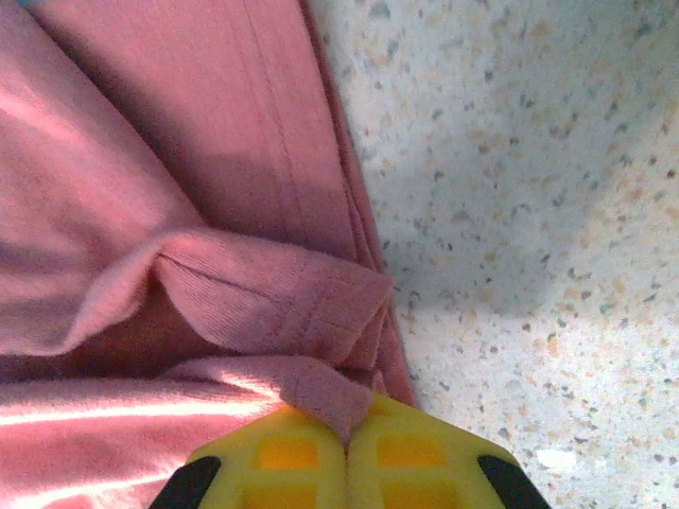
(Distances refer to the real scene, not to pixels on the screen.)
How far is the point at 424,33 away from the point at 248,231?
0.068 m

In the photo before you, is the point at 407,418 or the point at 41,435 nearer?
the point at 407,418

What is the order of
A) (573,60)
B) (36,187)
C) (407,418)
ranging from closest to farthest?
(407,418), (573,60), (36,187)

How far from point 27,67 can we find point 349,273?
97 millimetres

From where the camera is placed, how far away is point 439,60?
0.103 metres

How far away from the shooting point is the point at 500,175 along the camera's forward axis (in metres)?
0.105

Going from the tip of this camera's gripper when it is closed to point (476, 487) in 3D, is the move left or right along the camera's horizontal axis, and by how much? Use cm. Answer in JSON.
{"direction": "right", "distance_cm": 1.7}

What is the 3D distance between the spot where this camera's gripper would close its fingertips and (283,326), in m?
0.024

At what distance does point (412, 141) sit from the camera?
0.108m

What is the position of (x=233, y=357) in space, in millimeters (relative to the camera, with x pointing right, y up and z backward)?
(-25, -23, -95)

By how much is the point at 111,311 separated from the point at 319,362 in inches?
2.24

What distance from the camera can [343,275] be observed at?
97mm

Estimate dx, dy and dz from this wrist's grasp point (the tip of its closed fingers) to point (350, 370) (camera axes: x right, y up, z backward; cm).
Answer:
(0.1, 0.6, -1.2)

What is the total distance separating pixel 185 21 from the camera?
0.350 feet

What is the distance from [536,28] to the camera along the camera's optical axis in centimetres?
9.6

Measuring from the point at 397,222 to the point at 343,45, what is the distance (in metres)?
0.049

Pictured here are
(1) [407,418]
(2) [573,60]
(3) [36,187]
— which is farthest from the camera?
(3) [36,187]

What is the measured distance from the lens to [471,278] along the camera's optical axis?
111 mm

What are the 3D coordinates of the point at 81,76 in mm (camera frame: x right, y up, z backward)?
(-68, 48, -107)

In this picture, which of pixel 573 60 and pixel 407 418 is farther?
pixel 573 60

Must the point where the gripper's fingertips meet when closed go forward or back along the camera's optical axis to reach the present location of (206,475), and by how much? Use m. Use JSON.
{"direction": "back", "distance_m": 0.034}

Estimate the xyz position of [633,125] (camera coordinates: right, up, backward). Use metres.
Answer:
(0.068, 0.031, -0.095)

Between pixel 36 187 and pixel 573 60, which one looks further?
pixel 36 187

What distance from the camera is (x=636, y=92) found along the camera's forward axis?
3.70 inches

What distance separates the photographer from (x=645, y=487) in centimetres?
11.1

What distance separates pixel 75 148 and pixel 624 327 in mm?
148

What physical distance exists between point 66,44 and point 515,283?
13.6 cm
